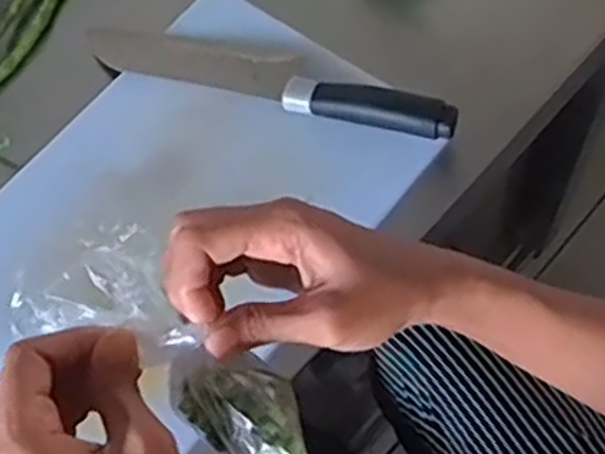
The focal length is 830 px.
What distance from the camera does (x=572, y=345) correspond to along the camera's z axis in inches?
14.90

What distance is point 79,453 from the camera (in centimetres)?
30.7

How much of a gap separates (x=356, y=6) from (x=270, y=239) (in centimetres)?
39.3

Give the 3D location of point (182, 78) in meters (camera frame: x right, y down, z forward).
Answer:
(-0.087, -0.107, 0.604)

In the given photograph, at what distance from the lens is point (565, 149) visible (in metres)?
1.154

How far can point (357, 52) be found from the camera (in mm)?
705

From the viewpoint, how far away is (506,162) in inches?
44.65

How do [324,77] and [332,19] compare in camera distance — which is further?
[332,19]

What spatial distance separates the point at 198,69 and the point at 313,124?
0.100 meters

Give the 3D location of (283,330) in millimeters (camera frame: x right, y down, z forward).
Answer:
(-8, 42, 341)

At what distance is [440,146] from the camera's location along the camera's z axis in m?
0.560

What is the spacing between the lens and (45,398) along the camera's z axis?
0.318m

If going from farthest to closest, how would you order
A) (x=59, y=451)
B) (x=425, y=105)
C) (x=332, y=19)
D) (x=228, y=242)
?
(x=332, y=19), (x=425, y=105), (x=228, y=242), (x=59, y=451)

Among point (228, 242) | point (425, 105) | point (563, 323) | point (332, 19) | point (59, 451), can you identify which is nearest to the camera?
point (59, 451)

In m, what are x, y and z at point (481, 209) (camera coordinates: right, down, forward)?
(0.248, -0.024, 1.144)

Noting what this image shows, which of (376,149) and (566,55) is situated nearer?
(376,149)

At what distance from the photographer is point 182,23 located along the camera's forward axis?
63.4 centimetres

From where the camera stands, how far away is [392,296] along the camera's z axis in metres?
0.347

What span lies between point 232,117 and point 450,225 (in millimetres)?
612

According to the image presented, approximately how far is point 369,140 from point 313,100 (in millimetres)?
48

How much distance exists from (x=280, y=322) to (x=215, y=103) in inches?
11.12

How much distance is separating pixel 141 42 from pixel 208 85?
71mm

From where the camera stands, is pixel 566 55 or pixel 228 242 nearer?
pixel 228 242
